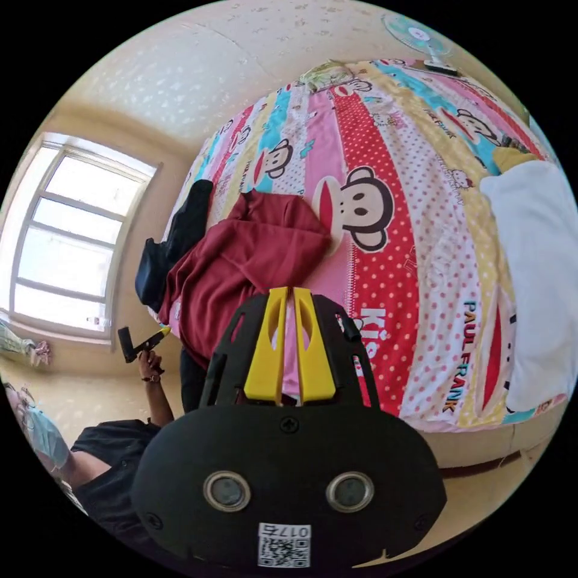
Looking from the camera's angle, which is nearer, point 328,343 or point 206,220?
point 328,343

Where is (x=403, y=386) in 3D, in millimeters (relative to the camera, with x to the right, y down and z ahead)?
(161, 129, 185)

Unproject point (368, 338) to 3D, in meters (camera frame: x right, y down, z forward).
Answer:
(0.116, 0.063, 0.227)

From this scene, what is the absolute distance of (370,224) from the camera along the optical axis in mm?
260

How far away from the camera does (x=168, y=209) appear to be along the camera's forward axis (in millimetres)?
1222

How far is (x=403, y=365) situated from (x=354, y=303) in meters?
0.118

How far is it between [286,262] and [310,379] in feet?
0.909

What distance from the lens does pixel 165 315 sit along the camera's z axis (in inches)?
25.48

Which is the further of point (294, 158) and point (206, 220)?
point (206, 220)

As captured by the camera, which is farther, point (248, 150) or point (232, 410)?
point (248, 150)

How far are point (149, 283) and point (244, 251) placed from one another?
1.845 feet

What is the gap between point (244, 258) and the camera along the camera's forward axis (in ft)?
1.313

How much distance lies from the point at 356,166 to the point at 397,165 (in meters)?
0.091

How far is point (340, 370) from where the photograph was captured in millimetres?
66

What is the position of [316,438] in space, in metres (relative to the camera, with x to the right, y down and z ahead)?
(0.008, 0.044, 0.041)

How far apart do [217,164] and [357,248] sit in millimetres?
923

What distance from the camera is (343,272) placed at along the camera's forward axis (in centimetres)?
27.2

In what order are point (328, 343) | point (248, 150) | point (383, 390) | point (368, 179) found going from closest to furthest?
point (328, 343)
point (383, 390)
point (368, 179)
point (248, 150)

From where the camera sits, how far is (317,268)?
0.302 meters

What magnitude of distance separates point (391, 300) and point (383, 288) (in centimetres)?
2.2

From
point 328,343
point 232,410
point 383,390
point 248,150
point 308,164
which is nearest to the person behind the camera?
point 232,410

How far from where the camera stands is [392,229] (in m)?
0.238

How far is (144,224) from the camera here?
42.90 inches
